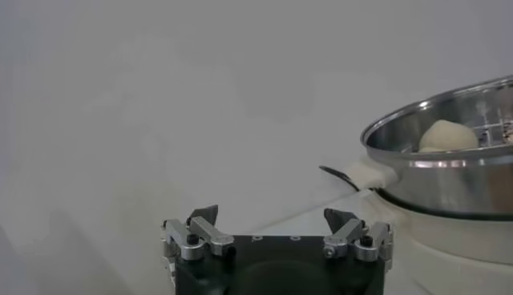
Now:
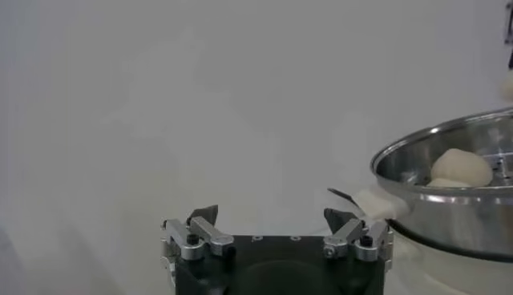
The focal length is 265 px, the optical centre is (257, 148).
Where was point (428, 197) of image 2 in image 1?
[416, 164]
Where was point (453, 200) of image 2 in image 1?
[440, 164]
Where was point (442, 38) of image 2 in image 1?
[433, 14]
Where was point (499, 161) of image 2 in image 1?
[485, 132]
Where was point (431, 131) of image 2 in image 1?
[421, 104]
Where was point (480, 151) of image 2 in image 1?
[467, 124]
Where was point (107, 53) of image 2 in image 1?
[90, 30]
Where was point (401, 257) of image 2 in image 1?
[390, 224]
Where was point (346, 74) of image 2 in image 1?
[337, 50]
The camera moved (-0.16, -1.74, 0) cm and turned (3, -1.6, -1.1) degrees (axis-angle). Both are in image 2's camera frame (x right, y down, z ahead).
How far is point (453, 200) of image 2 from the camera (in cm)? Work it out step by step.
In image 1: (440, 164)
Lens distortion: small
Corrected for the turn = (440, 164) rotated by (-3, 1.6, 1.1) degrees = (452, 182)
Parallax in y = 182 - 200 = -18 px
Pixels from centre = 182 - 148 = 34 px
Depth = (focal length * move down - pixels from centre * move ahead) / parallax = (265 * (-1.74) - 34 * 0) / (-18) = (-461.1 - 0) / (-18) = -461.1 / (-18) = 25.6 cm
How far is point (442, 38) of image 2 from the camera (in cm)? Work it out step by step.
In image 1: (433, 14)
Lens distortion: small
Corrected for the turn = (433, 14) rotated by (-3, 1.6, 1.1) degrees = (442, 32)
Parallax in y = 32 - 38 = -6 px, too small to triangulate
Depth by eye ≈ 65.2 cm
